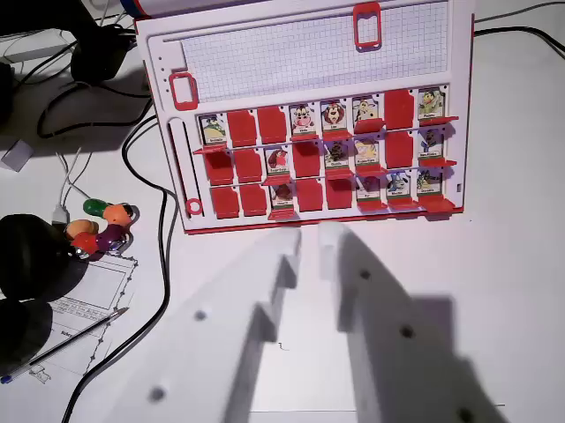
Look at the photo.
Operator: From the camera, how far is point (251, 298)? Use inches.
Robot: 2.7
Operator: Is it the case that point (290, 48) lies farther from the camera than point (481, 207)? True or false?
Robot: false
Operator: What's the camera's distance to point (354, 227)? Use inches.
Robot: 13.3
Operator: Does the camera see point (130, 330) from a shorter distance than point (48, 214)? True or false?
Robot: true
Operator: how far away is point (201, 143) from the camera in this shot
Use inches.
Robot: 12.6
Operator: What is the direct line distance between point (251, 298) and point (354, 227)? Use inches.
Robot: 11.1
